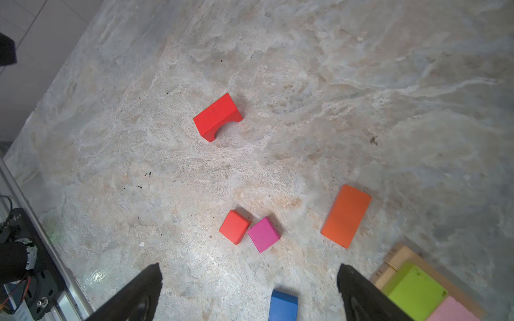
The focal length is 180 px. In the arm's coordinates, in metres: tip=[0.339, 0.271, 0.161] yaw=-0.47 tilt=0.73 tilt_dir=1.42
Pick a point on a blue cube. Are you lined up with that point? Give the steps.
Blue cube: at (284, 302)
Going straight down, the gripper lands at: (274, 243)
Gap right in the image ≈ 0.009 m
Gap up in the image ≈ -0.059 m
Image right, in the arm's axes = (cos(yaw), sin(yaw)) = (cos(-0.47), sin(-0.47)) = (0.892, -0.453)
Image up, in the arm's axes = (-sin(yaw), cos(yaw)) = (0.453, 0.892)
Move = gap right × image right + gap up × image up = 0.009 × (0.892, -0.453) + (-0.059) × (0.453, 0.892) = (-0.019, -0.057) m
Target = tip + move = (0.339, 0.271) + (-0.019, -0.057) = (0.320, 0.214) m
Distance to move = √((-0.019)² + (-0.057)²) = 0.060 m
Lined up (within 0.02 m)? 0.060 ≥ 0.02, so no
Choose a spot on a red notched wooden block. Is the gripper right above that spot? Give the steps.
Red notched wooden block: at (222, 113)
Going straight down, the gripper lands at: (274, 243)
Gap right in the image ≈ -0.061 m
Gap up in the image ≈ 0.156 m
Image right, in the arm's axes = (cos(yaw), sin(yaw)) = (cos(-0.47), sin(-0.47)) = (0.892, -0.453)
Image up, in the arm's axes = (-sin(yaw), cos(yaw)) = (0.453, 0.892)
Move = gap right × image right + gap up × image up = -0.061 × (0.892, -0.453) + 0.156 × (0.453, 0.892) = (0.016, 0.167) m
Target = tip + move = (0.339, 0.271) + (0.016, 0.167) = (0.355, 0.438) m
Distance to move = √(0.016² + 0.167²) = 0.168 m
Lined up (within 0.02 m)? 0.168 ≥ 0.02, so no
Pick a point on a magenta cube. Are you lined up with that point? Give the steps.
Magenta cube: at (263, 233)
Going straight down, the gripper lands at: (274, 243)
Gap right in the image ≈ -0.013 m
Gap up in the image ≈ 0.010 m
Image right, in the arm's axes = (cos(yaw), sin(yaw)) = (cos(-0.47), sin(-0.47)) = (0.892, -0.453)
Image up, in the arm's axes = (-sin(yaw), cos(yaw)) = (0.453, 0.892)
Move = gap right × image right + gap up × image up = -0.013 × (0.892, -0.453) + 0.010 × (0.453, 0.892) = (-0.007, 0.015) m
Target = tip + move = (0.339, 0.271) + (-0.007, 0.015) = (0.332, 0.286) m
Distance to move = √((-0.007)² + 0.015²) = 0.017 m
Lined up (within 0.02 m)? 0.017 < 0.02, so yes
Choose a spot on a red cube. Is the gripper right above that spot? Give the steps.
Red cube: at (236, 224)
Going straight down, the gripper lands at: (274, 243)
Gap right in the image ≈ -0.048 m
Gap up in the image ≈ 0.019 m
Image right, in the arm's axes = (cos(yaw), sin(yaw)) = (cos(-0.47), sin(-0.47)) = (0.892, -0.453)
Image up, in the arm's axes = (-sin(yaw), cos(yaw)) = (0.453, 0.892)
Move = gap right × image right + gap up × image up = -0.048 × (0.892, -0.453) + 0.019 × (0.453, 0.892) = (-0.034, 0.039) m
Target = tip + move = (0.339, 0.271) + (-0.034, 0.039) = (0.305, 0.310) m
Distance to move = √((-0.034)² + 0.039²) = 0.052 m
Lined up (within 0.02 m)? 0.052 ≥ 0.02, so no
